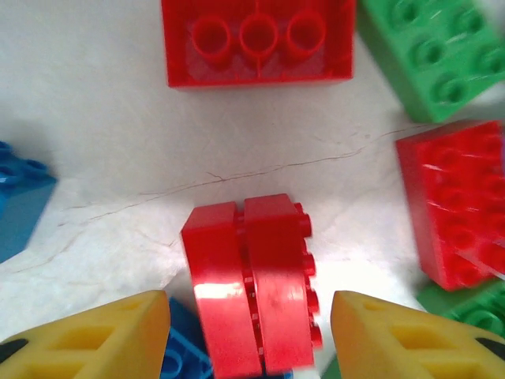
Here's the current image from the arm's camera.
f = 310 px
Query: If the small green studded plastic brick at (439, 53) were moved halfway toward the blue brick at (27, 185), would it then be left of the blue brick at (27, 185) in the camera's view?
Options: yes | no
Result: no
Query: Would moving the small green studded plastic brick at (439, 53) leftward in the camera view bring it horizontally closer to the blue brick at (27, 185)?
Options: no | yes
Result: yes
